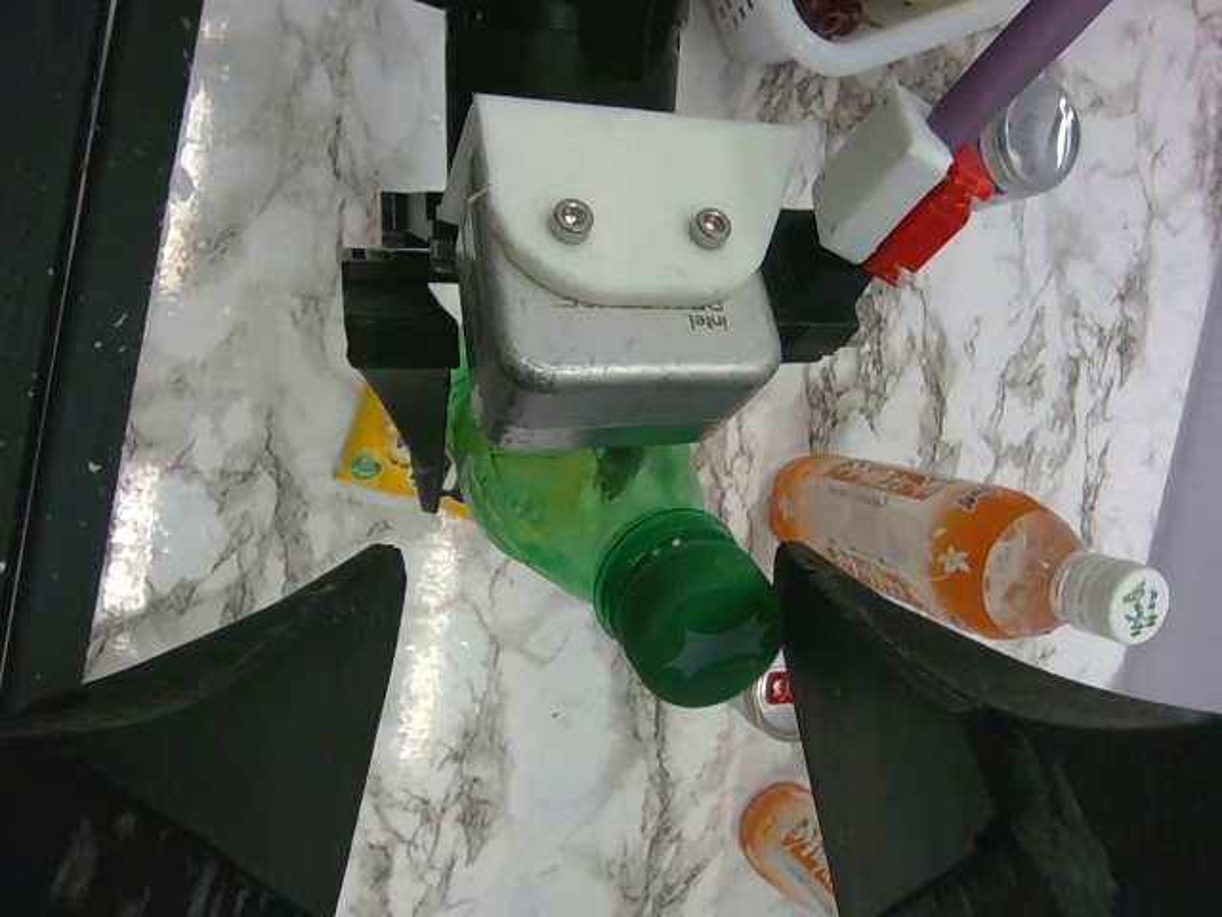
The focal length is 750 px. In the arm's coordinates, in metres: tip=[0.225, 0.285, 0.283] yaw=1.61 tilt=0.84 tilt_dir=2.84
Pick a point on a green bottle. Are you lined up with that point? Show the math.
Green bottle: pixel (552, 488)
Going straight down, the gripper lands at: (585, 561)
Error right in the picture ≈ -0.002 m
Error up in the picture ≈ 0.012 m
Picture right, in the arm's axes = (cos(yaw), sin(yaw)) = (cos(1.61), sin(1.61)) = (-0.039, 0.999)
Picture up, in the arm's axes = (-sin(yaw), cos(yaw)) = (-0.999, -0.039)
Move = error right · picture right + error up · picture up = -0.002 · (-0.039, 0.999) + 0.012 · (-0.999, -0.039) = (-0.012, -0.002) m
Target = tip + move = (0.225, 0.285) + (-0.012, -0.002) = (0.213, 0.283) m
Length of the move = √((-0.012)² + (-0.002)²) = 0.012 m
Lined up (within 0.02 m)? 0.012 < 0.02, so yes
